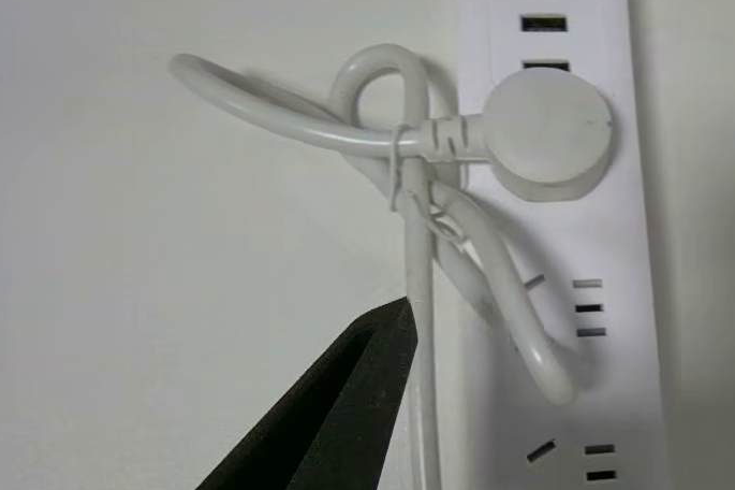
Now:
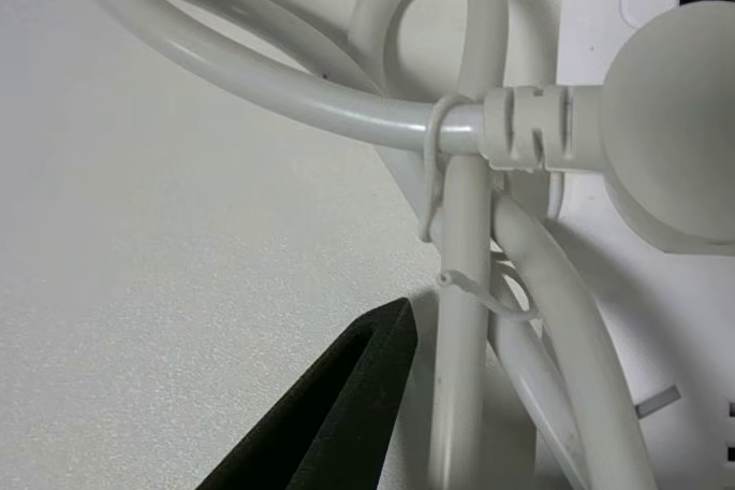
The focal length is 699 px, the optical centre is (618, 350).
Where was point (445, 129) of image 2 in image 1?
[400, 143]
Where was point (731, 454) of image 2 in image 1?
[578, 309]
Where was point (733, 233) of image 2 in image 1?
[559, 179]
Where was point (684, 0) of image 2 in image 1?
[525, 67]
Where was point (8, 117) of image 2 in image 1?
[100, 175]
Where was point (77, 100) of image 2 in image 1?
[147, 161]
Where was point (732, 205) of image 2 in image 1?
[556, 165]
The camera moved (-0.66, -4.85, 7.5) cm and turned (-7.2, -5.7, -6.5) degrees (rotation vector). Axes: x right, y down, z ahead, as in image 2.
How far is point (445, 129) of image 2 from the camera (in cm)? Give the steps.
Match in image 1: (400, 143)
Lens distortion: small
Without the rotation = (400, 143) rotated by (7.2, 5.7, 6.5) degrees = (496, 29)
Parallax in y = 29 - 129 = -100 px
Pixels from centre = 29 - 350 = -321 px
Depth = (focal length × move down - pixels from centre × move ahead) / parallax = (699 × (-4.85) - (-321) × 7.5) / (-100) = (-3390.15 - (-2407.5)) / (-100) = -982.65 / (-100) = 9.8 cm
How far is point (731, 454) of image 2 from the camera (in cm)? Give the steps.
Match in image 1: (578, 309)
Lens distortion: small
Without the rotation = (578, 309) rotated by (7.2, 5.7, 6.5) degrees = (657, 219)
Parallax in y = 219 - 454 = -235 px
Pixels from centre = 219 - 350 = -131 px
Depth = (focal length × move down - pixels from centre × move ahead) / parallax = (699 × (-4.85) - (-131) × 7.5) / (-235) = (-3390.15 - (-982.5)) / (-235) = -2407.65 / (-235) = 10.2 cm
